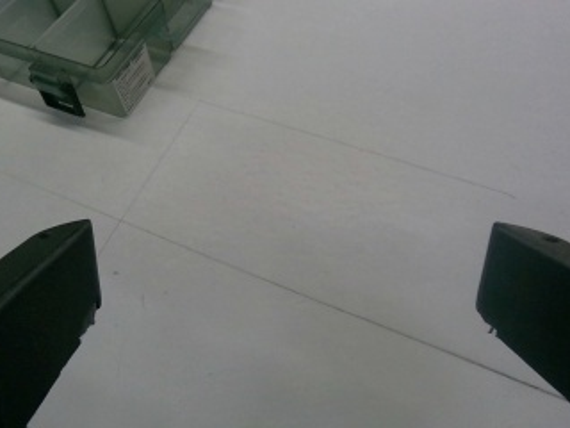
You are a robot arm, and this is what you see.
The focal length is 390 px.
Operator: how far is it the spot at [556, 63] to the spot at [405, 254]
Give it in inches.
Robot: They're about 7.0 in apart.
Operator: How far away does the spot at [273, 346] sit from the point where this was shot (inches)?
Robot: 6.8 in, roughly.
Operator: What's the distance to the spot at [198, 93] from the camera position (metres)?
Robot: Roughly 0.244 m from the viewpoint.
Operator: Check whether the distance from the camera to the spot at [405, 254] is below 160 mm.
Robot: no
